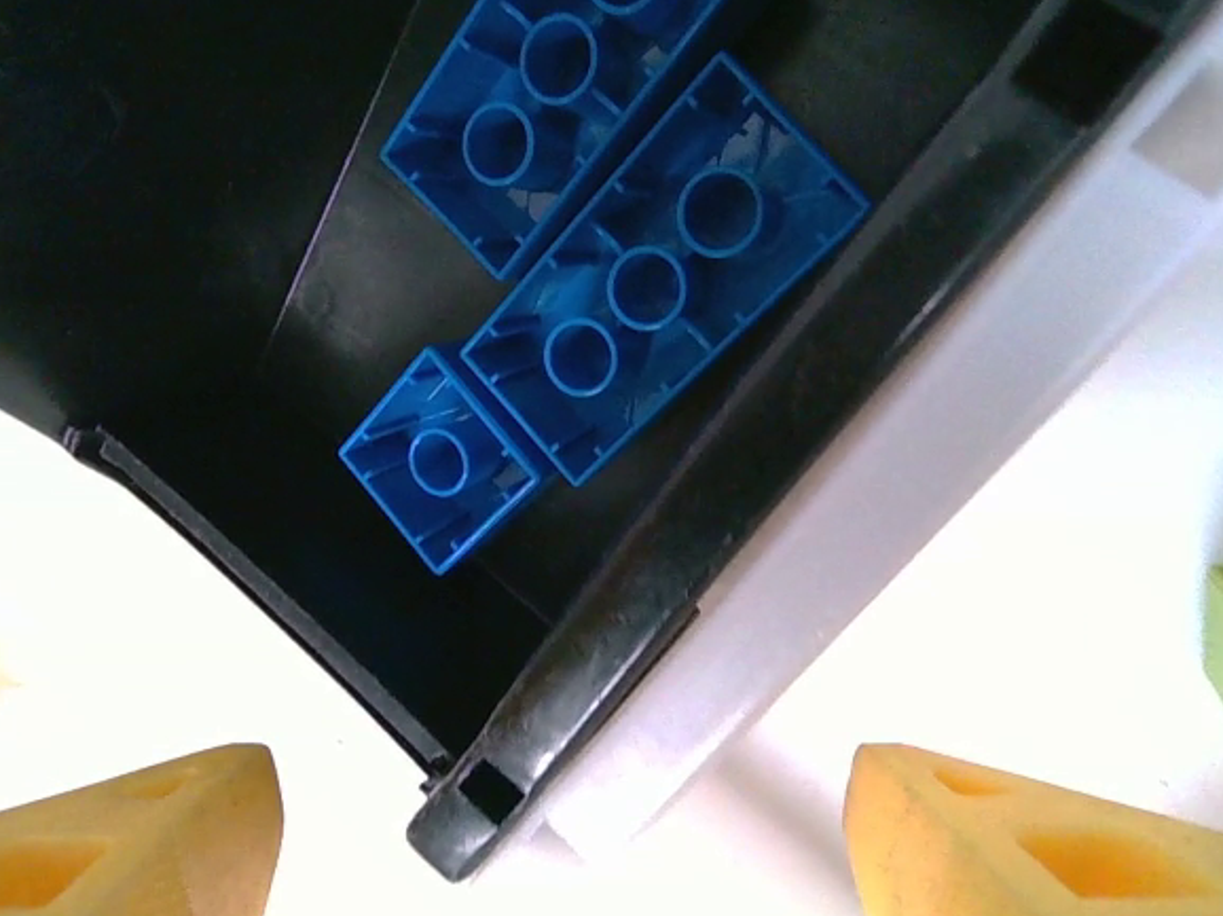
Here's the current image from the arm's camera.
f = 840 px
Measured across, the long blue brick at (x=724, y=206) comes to 30 millimetres.
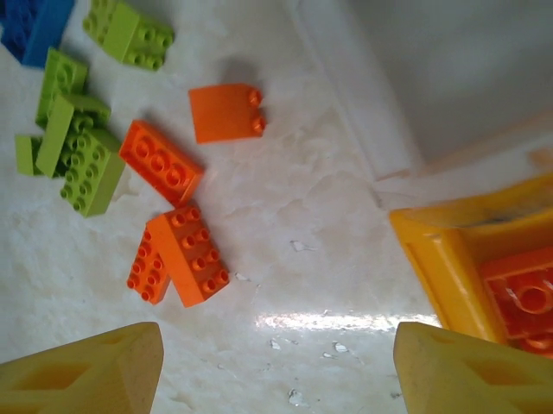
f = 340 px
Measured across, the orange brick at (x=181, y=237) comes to 36 millimetres.
